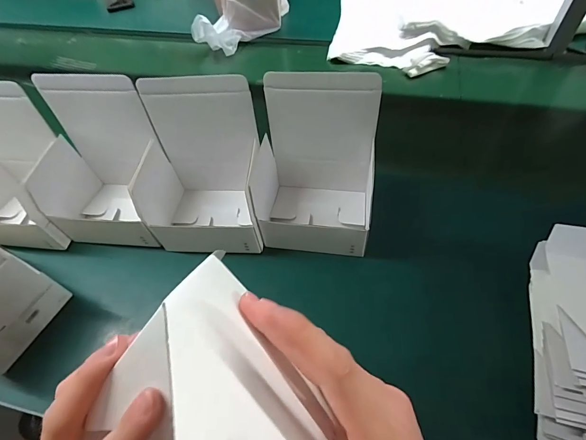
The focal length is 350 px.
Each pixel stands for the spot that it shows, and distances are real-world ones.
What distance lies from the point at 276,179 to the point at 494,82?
2.073ft

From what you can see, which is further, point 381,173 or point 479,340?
point 381,173

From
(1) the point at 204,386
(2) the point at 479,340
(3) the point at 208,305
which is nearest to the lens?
(1) the point at 204,386

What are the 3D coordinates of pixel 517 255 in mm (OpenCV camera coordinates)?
(277, 44, 433)

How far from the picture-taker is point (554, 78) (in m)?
0.83

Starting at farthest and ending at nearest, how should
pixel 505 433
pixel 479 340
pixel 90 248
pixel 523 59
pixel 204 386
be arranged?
pixel 523 59
pixel 90 248
pixel 479 340
pixel 505 433
pixel 204 386

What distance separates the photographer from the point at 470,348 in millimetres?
462

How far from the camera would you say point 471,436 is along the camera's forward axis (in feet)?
1.41

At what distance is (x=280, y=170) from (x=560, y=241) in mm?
388

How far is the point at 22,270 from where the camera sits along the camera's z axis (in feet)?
1.36

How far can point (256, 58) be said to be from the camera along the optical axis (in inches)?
34.58

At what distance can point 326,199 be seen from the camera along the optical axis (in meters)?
0.53

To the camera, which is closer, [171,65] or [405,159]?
[405,159]

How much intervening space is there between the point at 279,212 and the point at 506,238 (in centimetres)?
30.7

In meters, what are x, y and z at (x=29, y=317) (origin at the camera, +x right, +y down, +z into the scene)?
(-0.330, 0.123, 0.438)

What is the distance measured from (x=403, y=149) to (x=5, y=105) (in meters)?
0.67

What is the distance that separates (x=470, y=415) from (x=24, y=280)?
22.54 inches

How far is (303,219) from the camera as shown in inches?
20.33

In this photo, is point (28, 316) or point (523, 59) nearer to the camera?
point (28, 316)

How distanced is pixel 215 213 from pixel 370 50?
53.6 cm

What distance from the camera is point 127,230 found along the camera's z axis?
0.59 metres

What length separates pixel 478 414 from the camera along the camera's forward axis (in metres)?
0.43

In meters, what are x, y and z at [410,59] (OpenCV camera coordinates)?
(0.256, -0.347, 0.759)
